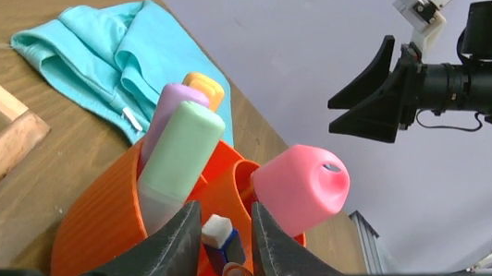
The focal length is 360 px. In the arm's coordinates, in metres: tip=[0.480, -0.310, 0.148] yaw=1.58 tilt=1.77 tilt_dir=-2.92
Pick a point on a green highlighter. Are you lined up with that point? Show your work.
Green highlighter: pixel (194, 129)
Going straight down, the gripper lands at: (215, 217)
Gap right in the picture ≈ -0.027 m
Gap up in the picture ≈ 0.022 m
Picture right, in the arm's axes = (cos(yaw), sin(yaw)) = (cos(1.58), sin(1.58)) = (-0.009, 1.000)
Picture up, in the arm's axes = (-sin(yaw), cos(yaw)) = (-1.000, -0.009)
Move = gap right × picture right + gap up × picture up = -0.027 × (-0.009, 1.000) + 0.022 × (-1.000, -0.009) = (-0.022, -0.027) m
Target = tip + move = (0.480, -0.310) + (-0.022, -0.027) = (0.458, -0.337) m
Length of the move = √((-0.022)² + (-0.027)²) = 0.035 m
Lined up (within 0.02 m)? 0.035 ≥ 0.02, so no
